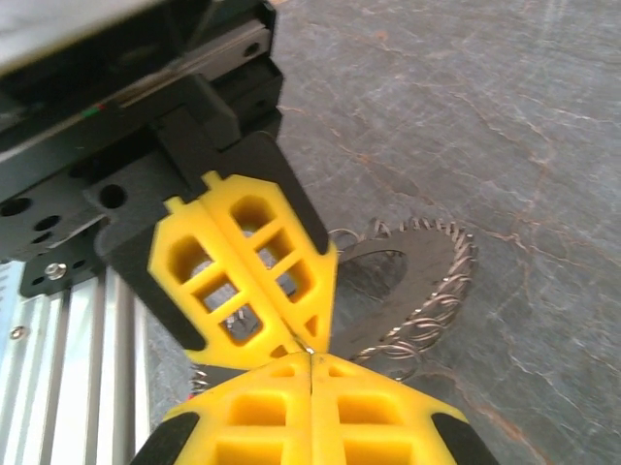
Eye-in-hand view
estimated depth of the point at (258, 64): 5.1 inches.
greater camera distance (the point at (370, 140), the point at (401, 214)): The point at (370, 140).
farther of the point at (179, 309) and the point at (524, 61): The point at (524, 61).
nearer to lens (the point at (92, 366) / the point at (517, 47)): The point at (92, 366).
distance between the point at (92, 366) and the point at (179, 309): 8.0 inches.
